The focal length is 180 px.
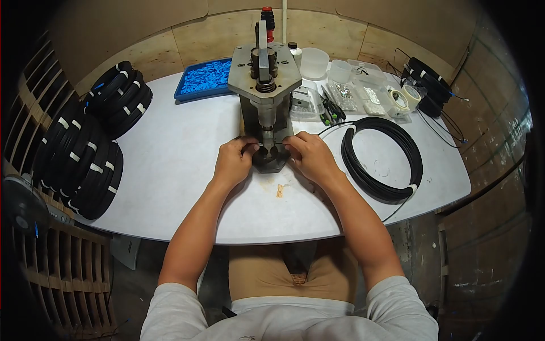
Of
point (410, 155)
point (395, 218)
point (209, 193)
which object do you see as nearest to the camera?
point (209, 193)

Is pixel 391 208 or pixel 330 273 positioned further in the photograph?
pixel 330 273

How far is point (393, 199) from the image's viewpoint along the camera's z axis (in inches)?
15.13

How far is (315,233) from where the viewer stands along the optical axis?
0.368 metres

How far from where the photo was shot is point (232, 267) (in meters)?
0.466

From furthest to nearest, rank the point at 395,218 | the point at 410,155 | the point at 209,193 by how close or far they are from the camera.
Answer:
the point at 410,155
the point at 395,218
the point at 209,193

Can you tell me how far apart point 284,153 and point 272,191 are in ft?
0.344

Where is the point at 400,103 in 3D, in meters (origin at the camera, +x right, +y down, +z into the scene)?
(0.519, -0.275, 0.516)

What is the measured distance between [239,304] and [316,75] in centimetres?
85.3

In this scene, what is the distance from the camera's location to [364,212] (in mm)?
325

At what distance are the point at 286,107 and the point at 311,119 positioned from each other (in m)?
0.138

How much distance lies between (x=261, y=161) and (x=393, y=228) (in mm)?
1236

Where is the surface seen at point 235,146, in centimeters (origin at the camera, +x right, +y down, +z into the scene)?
(-7.4, -5.4, 36.1)

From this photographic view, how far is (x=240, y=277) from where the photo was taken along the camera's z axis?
0.433 metres

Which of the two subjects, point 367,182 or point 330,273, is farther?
point 330,273

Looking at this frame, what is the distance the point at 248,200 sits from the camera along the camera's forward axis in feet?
1.332

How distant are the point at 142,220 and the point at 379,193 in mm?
641

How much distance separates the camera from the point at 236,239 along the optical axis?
14.26 inches

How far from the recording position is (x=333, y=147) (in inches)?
19.15

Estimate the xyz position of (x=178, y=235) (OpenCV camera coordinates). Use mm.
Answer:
(-188, 129, 304)

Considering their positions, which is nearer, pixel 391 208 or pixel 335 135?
pixel 391 208

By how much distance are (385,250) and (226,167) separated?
15.02 inches

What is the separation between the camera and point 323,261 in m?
0.483
